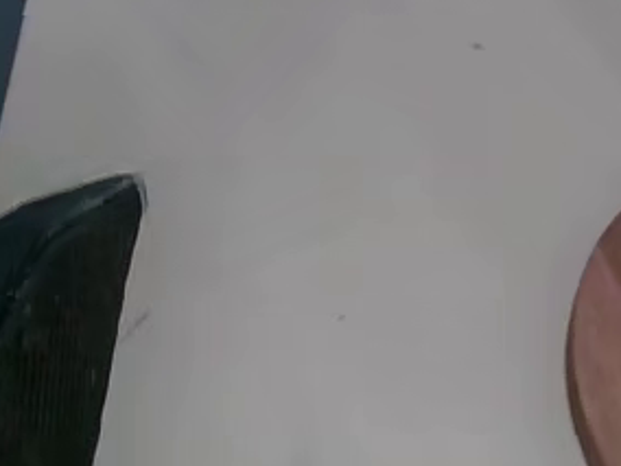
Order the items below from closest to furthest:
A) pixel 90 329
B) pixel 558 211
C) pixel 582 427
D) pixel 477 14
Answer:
pixel 90 329, pixel 582 427, pixel 558 211, pixel 477 14

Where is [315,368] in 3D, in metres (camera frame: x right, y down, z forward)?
(0.002, 0.033, 0.221)

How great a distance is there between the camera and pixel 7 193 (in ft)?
0.869

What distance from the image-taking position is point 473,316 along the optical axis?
22.7 cm

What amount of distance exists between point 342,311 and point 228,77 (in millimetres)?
95

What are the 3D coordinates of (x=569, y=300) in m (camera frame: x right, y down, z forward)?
(0.069, 0.018, 0.229)

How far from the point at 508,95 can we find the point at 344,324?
97mm

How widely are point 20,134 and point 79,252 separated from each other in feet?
0.687

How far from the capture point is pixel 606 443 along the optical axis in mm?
195

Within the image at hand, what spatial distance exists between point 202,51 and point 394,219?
0.311 feet

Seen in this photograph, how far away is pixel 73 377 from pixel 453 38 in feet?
0.760

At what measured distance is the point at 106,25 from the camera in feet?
0.994

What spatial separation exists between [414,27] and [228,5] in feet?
0.220

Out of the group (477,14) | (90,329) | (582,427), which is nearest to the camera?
(90,329)

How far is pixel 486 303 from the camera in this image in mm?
229

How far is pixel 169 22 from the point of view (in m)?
0.300

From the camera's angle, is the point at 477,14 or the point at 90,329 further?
the point at 477,14

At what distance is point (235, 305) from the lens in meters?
0.232

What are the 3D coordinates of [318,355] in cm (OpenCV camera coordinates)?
(0.2, 3.0, 22.3)

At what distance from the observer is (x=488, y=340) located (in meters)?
0.223

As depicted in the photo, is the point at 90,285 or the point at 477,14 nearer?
the point at 90,285

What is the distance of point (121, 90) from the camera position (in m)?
0.283
